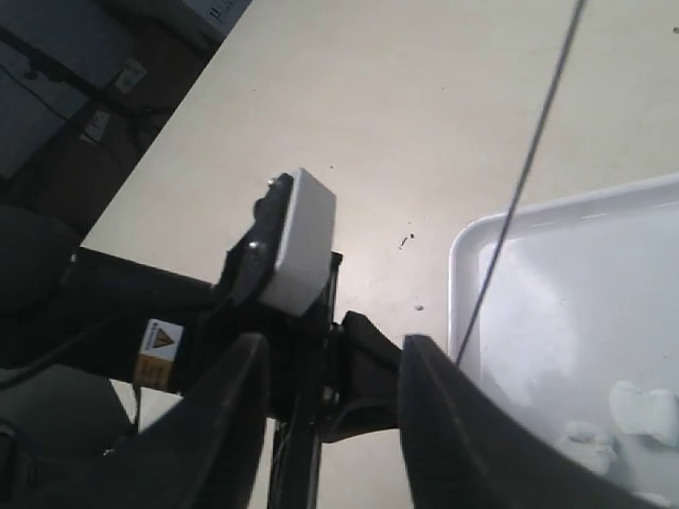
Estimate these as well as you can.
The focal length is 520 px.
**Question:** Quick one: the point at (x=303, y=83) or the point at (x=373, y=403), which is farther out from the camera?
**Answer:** The point at (x=303, y=83).

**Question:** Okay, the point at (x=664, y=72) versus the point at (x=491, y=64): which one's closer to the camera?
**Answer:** It looks like the point at (x=664, y=72) is nearer.

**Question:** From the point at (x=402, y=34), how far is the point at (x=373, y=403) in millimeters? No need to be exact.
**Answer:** Around 456 millimeters.

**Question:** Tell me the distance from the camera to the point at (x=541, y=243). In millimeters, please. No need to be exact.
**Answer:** Depth: 356 millimeters.

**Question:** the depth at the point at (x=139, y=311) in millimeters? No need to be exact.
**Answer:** Its depth is about 215 millimeters.

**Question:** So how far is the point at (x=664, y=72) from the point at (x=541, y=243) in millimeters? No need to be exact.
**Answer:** Around 145 millimeters.

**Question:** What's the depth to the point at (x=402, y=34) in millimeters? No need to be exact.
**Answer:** Around 568 millimeters.

